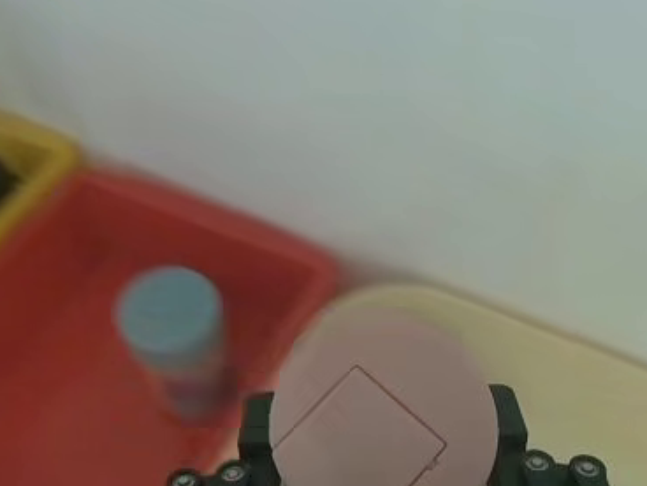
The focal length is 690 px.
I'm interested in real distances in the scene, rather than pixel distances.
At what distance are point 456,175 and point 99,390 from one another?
0.784 feet

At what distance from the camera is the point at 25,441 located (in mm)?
381

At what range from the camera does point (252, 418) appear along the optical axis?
0.541ft

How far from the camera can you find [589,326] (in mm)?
326

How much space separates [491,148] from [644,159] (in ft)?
0.200

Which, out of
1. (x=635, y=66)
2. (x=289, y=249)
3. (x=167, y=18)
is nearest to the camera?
(x=635, y=66)

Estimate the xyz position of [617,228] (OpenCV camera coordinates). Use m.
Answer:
(0.120, -0.006, 0.277)

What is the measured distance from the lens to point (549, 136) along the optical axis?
265 millimetres

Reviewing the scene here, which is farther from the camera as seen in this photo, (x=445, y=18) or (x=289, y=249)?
(x=289, y=249)

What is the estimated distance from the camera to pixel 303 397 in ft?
0.522

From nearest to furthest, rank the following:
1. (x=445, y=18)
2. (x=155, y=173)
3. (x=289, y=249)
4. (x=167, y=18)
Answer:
(x=445, y=18), (x=167, y=18), (x=289, y=249), (x=155, y=173)

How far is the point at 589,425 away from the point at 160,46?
0.961ft

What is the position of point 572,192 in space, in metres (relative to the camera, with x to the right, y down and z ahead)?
(0.101, -0.020, 0.278)

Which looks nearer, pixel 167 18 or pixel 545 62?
pixel 545 62

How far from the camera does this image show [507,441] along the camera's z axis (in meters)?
0.157

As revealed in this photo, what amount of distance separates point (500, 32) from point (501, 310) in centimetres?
15.5

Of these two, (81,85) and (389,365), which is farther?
(81,85)

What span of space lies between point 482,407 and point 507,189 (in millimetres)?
160

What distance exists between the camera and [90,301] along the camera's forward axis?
0.437 meters

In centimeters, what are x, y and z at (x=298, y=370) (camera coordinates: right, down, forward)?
(-0.6, 3.0, 16.2)

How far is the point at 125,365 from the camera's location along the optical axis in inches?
16.09

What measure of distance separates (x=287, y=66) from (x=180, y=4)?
5.8cm

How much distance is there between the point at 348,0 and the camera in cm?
27.3
